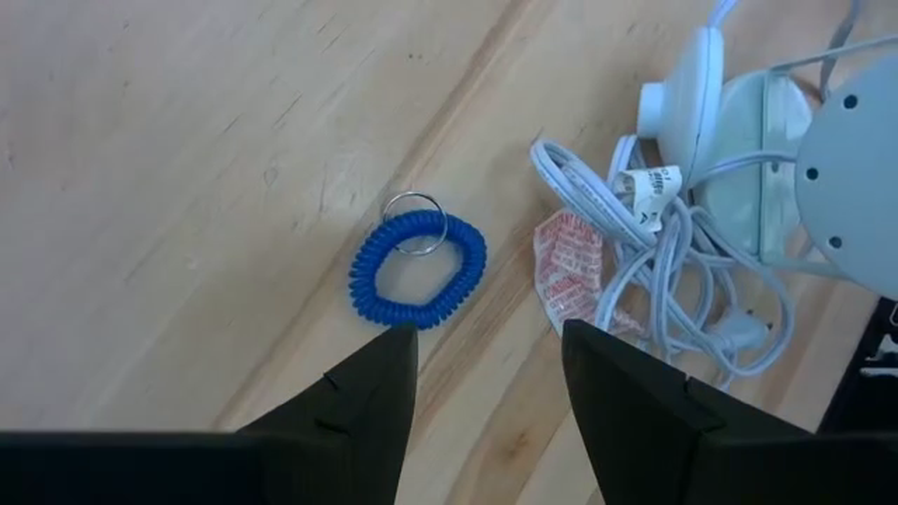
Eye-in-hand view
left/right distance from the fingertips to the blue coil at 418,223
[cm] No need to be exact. From here, 2 cm left.
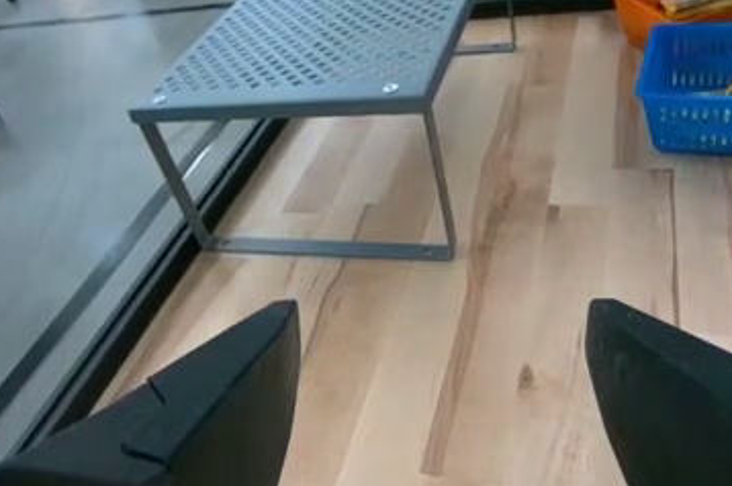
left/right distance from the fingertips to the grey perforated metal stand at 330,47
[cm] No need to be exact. From here, 5 cm left.
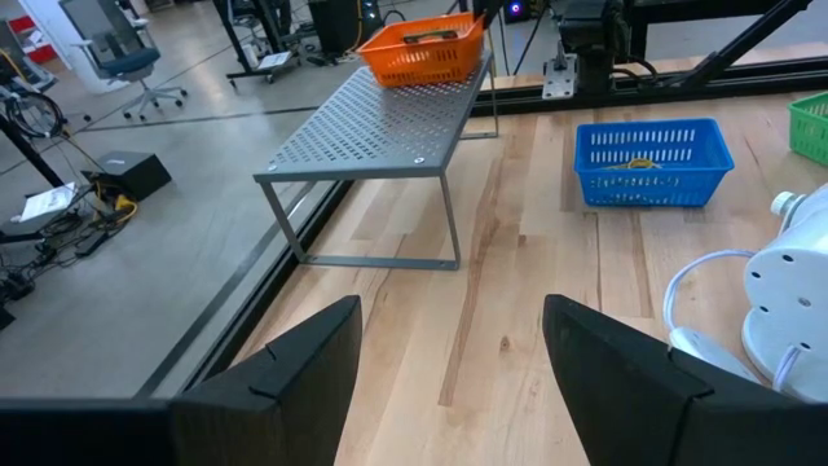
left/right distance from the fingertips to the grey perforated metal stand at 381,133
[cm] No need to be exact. From here, 5 cm left.
